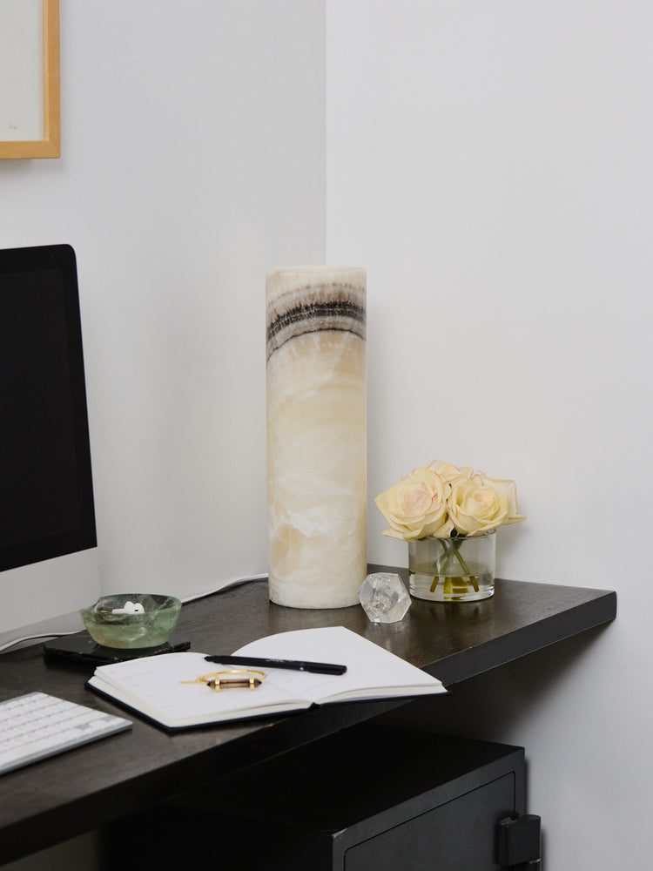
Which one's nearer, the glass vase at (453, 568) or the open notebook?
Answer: The open notebook.
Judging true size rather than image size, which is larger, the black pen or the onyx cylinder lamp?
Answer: The onyx cylinder lamp.
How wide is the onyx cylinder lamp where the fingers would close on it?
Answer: About 11 cm.
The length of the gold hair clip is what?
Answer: About 8 cm.
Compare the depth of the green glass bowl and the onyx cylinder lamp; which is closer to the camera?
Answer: The green glass bowl.
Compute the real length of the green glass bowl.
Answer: About 9 cm.
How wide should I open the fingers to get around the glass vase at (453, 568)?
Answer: About 10 cm.
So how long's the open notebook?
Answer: About 31 cm.
